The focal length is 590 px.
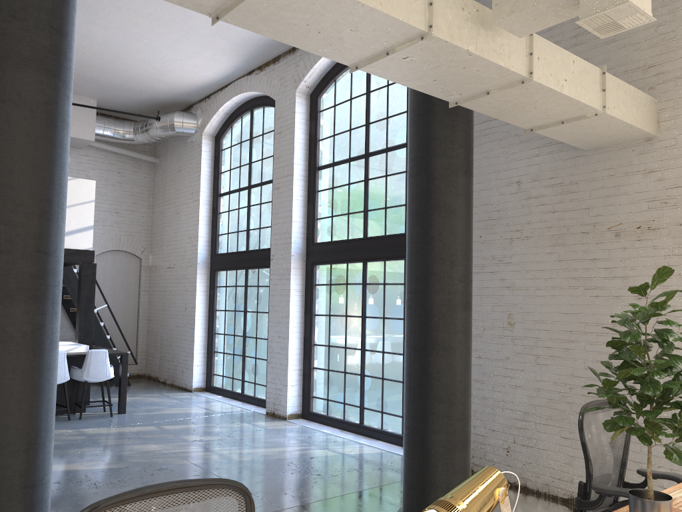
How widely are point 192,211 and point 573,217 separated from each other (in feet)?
25.2

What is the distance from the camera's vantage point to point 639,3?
2583mm

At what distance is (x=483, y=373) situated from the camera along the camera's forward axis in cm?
576

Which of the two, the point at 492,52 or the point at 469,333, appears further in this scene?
the point at 469,333

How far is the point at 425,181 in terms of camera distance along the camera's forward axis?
458 cm

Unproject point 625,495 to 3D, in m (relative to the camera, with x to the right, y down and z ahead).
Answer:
(1.46, 1.18, 3.04)

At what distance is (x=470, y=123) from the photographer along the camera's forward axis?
15.3 ft

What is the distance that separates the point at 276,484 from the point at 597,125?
4.03 meters

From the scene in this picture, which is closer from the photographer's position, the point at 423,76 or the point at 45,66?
the point at 45,66

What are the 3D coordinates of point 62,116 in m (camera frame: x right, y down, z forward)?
(-1.33, -0.71, 2.82)

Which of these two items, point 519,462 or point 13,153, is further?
point 519,462

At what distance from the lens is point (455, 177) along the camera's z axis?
4.55 meters

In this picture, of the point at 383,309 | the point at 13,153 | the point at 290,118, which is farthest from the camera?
the point at 290,118

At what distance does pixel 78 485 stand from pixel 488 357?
3.93 metres

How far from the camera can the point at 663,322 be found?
2.33 meters

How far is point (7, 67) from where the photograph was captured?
2.61 metres

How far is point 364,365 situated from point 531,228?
304 cm

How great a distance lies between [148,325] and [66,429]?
511 centimetres

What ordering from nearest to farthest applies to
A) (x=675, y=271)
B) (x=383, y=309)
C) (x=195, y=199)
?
1. (x=675, y=271)
2. (x=383, y=309)
3. (x=195, y=199)

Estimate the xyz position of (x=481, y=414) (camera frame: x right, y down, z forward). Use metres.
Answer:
(1.37, 1.45, 5.75)

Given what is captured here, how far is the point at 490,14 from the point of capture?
3292 millimetres

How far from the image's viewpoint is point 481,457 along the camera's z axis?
573cm

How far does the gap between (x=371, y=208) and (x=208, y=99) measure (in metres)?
4.86
